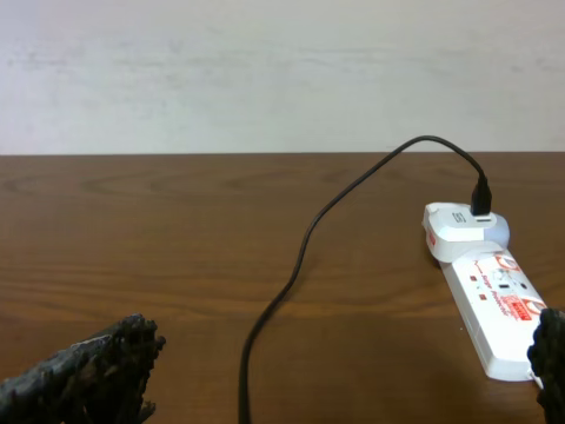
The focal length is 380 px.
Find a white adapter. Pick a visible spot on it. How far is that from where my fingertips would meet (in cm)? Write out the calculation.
Where the fingertips would meet: pixel (334, 350), depth ~ 9.5 cm
White adapter: pixel (497, 298), depth ~ 30.3 cm
Ahead = object depth - fingertip depth = 30.3 - 9.5 = 20.8 cm
Right of the fingertips ~ 12.9 cm
Down from the fingertips ~ 3.6 cm
Straight-line distance = sqrt(ahead**2 + right**2 + down**2) = sqrt(20.8**2 + 12.9**2 + 3.6**2) = 24.7 cm
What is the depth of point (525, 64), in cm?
55.2
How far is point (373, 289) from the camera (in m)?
0.345
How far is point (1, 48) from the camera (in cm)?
52.1
